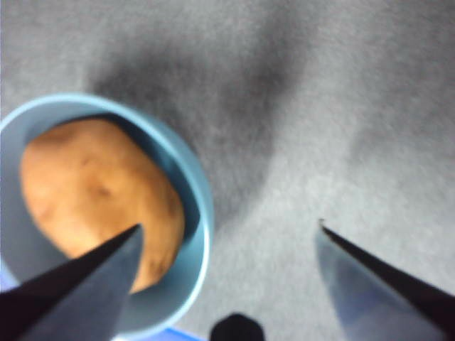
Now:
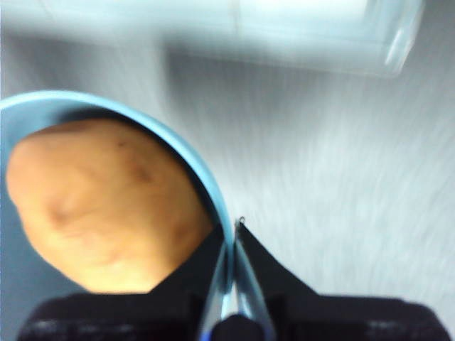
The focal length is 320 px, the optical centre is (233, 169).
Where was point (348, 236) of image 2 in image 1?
[291, 221]
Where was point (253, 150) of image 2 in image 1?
[191, 95]
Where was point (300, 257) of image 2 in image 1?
[231, 240]
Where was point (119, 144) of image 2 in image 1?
moved
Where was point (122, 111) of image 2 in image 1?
moved
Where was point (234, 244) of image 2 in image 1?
on the gripper
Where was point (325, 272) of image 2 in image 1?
[257, 262]
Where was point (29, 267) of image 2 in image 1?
out of view
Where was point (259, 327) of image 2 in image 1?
on the gripper
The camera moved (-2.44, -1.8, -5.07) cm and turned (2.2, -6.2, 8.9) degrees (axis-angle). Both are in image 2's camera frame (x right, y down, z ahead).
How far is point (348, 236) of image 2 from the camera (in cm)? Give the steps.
Match in image 1: (291, 221)
Lens distortion: small
Corrected for the turn = (291, 221) rotated by (-2.2, 6.2, -8.9) degrees = (337, 223)
Disparity in y = 223 − 236 = -13 px
Pixels from centre = 223 − 169 = 54 px
Depth = (focal length × move down − pixels from centre × move ahead) ÷ disparity = (320 × (-1.8) − 54 × (-5.07)) ÷ (-13) = (-576 − (-273.78)) ÷ (-13) = -302.22 ÷ (-13) = 23.2 cm
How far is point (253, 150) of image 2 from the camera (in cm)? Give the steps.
Match in image 1: (191, 95)
Lens distortion: small
Corrected for the turn = (191, 95) rotated by (-2.2, 6.2, -8.9) degrees = (216, 113)
Disparity in x = 216 − 253 = -37 px
Pixels from centre = 216 − 233 = -17 px
Depth = (focal length × move right − pixels from centre × move ahead) ÷ disparity = (320 × (-2.44) − (-17) × (-5.07)) ÷ (-37) = (-780.8 − 86.19) ÷ (-37) = -866.99 ÷ (-37) = 23.4 cm
